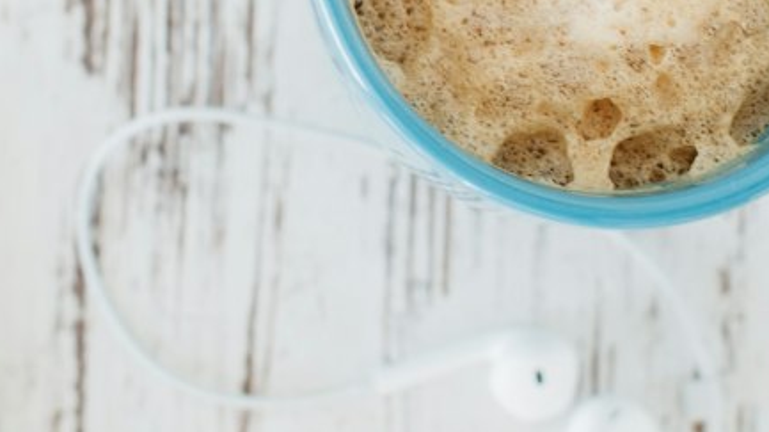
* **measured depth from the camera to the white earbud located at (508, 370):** 48 centimetres
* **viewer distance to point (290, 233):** 50 centimetres
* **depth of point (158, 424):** 49 centimetres
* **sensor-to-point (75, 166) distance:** 50 centimetres
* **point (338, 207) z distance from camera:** 50 centimetres
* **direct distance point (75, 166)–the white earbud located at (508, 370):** 9 centimetres
